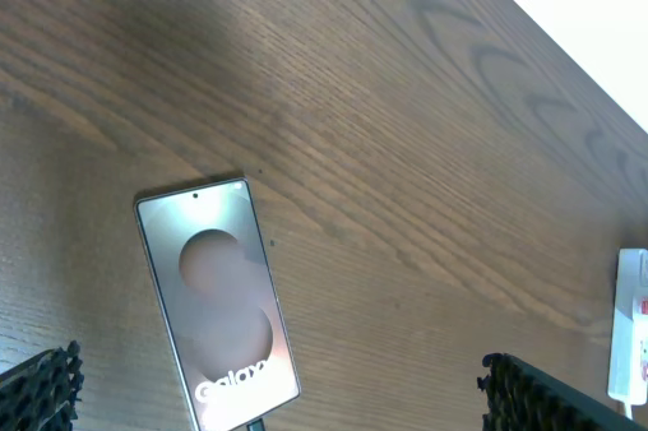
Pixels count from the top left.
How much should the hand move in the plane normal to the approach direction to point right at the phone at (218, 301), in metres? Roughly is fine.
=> left by 0.05 m, then down by 0.09 m
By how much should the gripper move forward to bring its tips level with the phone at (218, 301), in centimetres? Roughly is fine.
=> 15 cm
